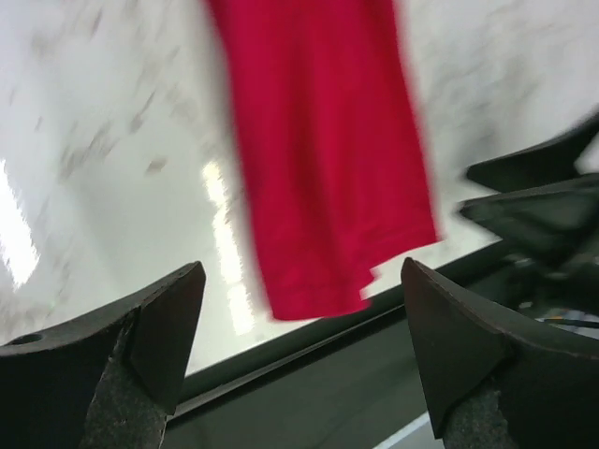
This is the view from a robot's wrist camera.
How far do I need to slide sideways to line up with the cloth @ (329,140), in cm? No need to be exact.
Answer:
right 2
gripper pushed 5 cm where it points... still short of the cloth @ (329,140)? (Y/N)
Answer:
Y.
